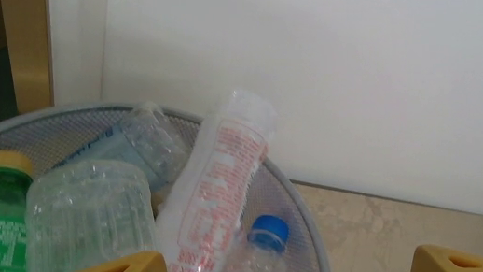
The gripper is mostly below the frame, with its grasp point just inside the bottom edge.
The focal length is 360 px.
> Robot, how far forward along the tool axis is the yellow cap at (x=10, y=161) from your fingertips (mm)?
123 millimetres or so.
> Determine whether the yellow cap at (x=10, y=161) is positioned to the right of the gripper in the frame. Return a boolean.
False
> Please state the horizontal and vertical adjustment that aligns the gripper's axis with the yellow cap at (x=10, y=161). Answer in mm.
It's 172 millimetres left and 43 millimetres down in the gripper's frame.
